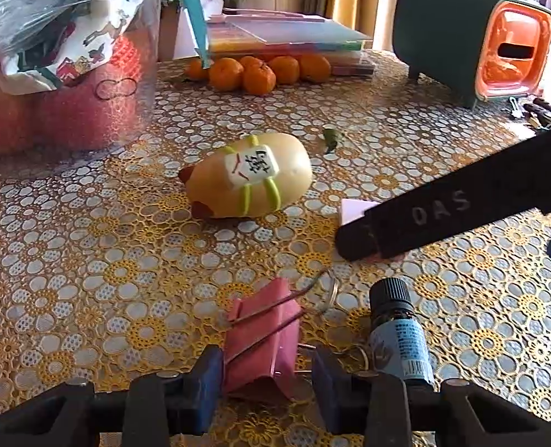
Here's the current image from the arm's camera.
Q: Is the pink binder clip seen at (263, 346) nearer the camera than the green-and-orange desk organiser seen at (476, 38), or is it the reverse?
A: the pink binder clip
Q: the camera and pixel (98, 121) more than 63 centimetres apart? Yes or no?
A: no
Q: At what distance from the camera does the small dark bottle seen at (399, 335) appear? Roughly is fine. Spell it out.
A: fifteen centimetres
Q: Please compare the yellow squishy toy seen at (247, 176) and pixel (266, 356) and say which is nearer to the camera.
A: pixel (266, 356)
